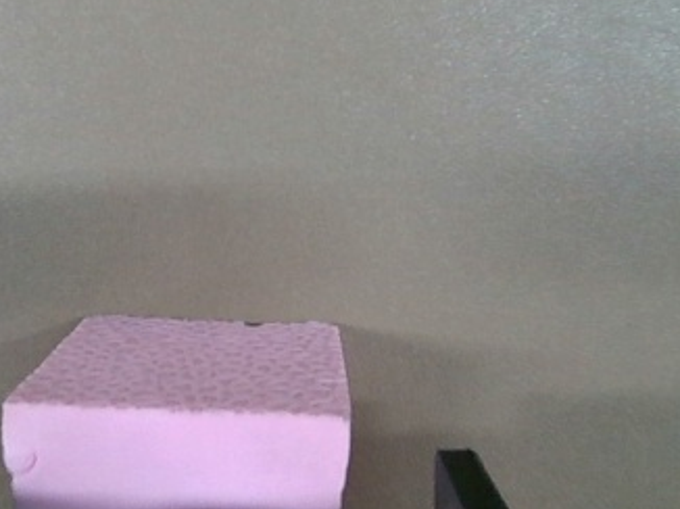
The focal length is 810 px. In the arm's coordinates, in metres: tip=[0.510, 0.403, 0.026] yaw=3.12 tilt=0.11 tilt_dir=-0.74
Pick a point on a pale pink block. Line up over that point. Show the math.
Pale pink block: pixel (178, 416)
Where the gripper would land: (202, 463)
Offset right in the picture ≈ 0.002 m
Offset up in the picture ≈ 0.024 m
Picture right, in the arm's axes = (cos(yaw), sin(yaw)) = (cos(3.12), sin(3.12)) = (-1.000, 0.022)
Picture up, in the arm's axes = (-sin(yaw), cos(yaw)) = (-0.022, -1.000)
Move = offset right · picture right + offset up · picture up = 0.002 · (-1.000, 0.022) + 0.024 · (-0.022, -1.000) = (-0.003, -0.024) m
Goal = tip + move = (0.510, 0.403) + (-0.003, -0.024) = (0.507, 0.379) m
Length of the move = √((-0.003)² + (-0.024)²) = 0.024 m
Already lined up (within 0.02 m)? 0.024 ≥ 0.02, so no
